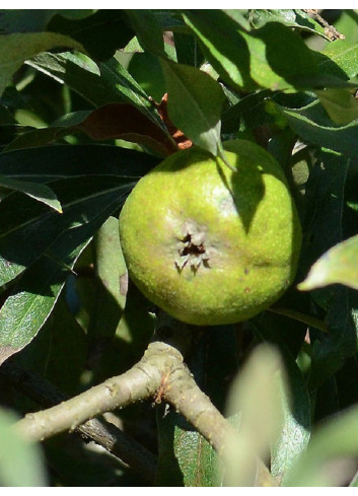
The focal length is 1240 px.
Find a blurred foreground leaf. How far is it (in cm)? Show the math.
Position in the image: (255, 414)
Endpoints: (240, 486), (269, 346)
Span in pixels = sqrt((269 - 240)^2 + (486 - 346)^2) = 143 px
True span: about 2.8 cm
Distance = focal length * true span / span in pixels = 1240 * 2.8 / 143 = 24.3 cm
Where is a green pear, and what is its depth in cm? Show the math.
Position in the image: (211, 233)
Endpoints: (146, 296), (280, 168)
Span in pixels = sqrt((280 - 146)^2 + (296 - 168)^2) = 185 px
True span: about 4.5 cm
Distance = focal length * true span / span in pixels = 1240 * 4.5 / 185 = 30.2 cm
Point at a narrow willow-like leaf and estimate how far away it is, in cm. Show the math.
Position in the image: (255, 53)
Endpoints: (184, 16), (336, 81)
Span in pixels = sqrt((336 - 184)^2 + (81 - 16)^2) = 165 px
True span: about 3.9 cm
Distance = focal length * true span / span in pixels = 1240 * 3.9 / 165 = 29.3 cm
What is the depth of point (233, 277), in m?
0.298
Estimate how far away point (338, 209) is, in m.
0.353
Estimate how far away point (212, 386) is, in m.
0.370
